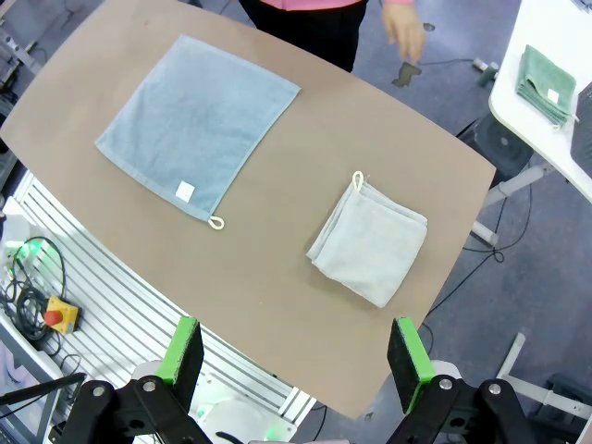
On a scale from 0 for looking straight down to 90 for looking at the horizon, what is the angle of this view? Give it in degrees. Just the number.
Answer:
11
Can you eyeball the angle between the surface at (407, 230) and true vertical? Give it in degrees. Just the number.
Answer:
84
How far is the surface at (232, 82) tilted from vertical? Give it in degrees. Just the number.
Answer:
89
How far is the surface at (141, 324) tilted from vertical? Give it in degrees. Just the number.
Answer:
89
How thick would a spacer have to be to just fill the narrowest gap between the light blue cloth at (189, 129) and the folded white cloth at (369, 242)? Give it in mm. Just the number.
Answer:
192
